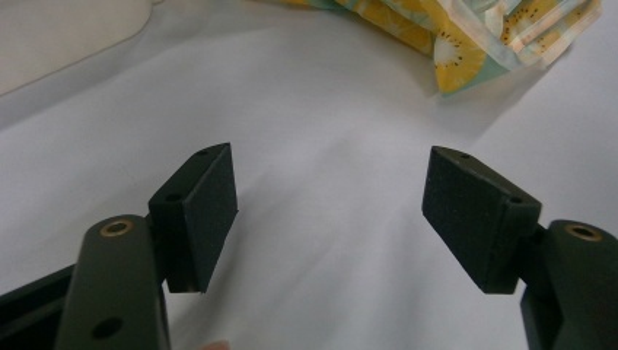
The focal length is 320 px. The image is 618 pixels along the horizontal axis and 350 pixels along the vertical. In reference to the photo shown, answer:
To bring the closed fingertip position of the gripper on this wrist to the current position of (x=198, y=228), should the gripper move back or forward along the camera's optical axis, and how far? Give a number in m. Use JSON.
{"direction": "back", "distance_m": 0.033}

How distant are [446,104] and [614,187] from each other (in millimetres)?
105

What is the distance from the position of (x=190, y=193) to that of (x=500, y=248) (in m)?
0.074

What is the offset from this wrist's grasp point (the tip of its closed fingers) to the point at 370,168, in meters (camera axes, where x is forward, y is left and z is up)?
(0.038, -0.024, -0.002)

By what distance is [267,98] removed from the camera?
5.85 inches

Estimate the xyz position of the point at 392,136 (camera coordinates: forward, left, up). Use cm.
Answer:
(15.6, -4.1, 1.9)

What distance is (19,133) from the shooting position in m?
0.118

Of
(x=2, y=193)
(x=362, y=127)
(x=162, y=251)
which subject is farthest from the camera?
(x=362, y=127)

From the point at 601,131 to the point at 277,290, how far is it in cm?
21.7

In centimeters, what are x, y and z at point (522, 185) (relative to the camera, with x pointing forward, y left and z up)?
(16.2, -11.0, -0.6)

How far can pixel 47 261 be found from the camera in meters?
0.103

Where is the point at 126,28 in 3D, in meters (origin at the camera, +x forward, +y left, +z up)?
(0.135, 0.079, 0.063)

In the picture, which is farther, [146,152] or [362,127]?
[362,127]

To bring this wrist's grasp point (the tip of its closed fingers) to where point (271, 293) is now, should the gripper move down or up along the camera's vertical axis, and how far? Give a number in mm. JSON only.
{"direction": "down", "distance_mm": 48}

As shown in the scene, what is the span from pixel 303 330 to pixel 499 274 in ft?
0.219

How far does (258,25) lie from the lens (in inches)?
6.51

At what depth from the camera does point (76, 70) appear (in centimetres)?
13.2

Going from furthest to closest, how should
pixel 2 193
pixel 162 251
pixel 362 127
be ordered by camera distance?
pixel 362 127
pixel 2 193
pixel 162 251

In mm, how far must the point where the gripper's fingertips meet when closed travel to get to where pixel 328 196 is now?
31

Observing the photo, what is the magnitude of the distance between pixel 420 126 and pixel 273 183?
0.084 metres

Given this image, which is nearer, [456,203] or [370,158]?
[456,203]

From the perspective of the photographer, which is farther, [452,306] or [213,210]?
[452,306]

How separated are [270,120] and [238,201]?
0.041 meters

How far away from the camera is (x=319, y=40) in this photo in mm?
172

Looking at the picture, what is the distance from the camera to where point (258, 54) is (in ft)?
0.517

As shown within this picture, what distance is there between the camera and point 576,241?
6.6cm

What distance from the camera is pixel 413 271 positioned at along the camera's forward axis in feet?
0.425
